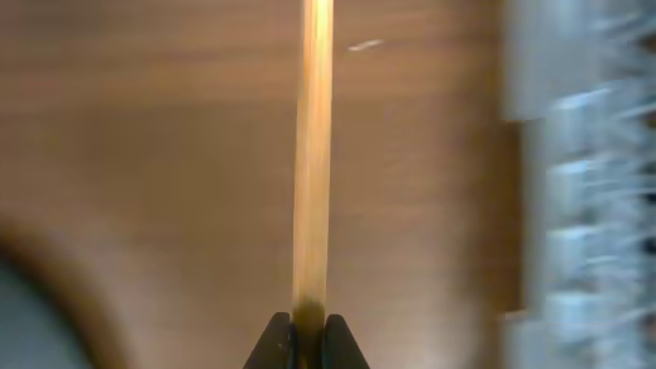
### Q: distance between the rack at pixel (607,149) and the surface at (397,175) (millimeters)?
About 145 millimeters

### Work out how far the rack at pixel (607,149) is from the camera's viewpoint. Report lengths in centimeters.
About 30.0 centimeters

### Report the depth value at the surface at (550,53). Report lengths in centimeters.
About 30.0 centimeters

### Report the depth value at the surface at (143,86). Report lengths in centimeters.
About 32.9 centimeters

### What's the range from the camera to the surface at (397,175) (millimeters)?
About 328 millimeters

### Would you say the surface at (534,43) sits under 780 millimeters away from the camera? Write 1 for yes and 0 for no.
1

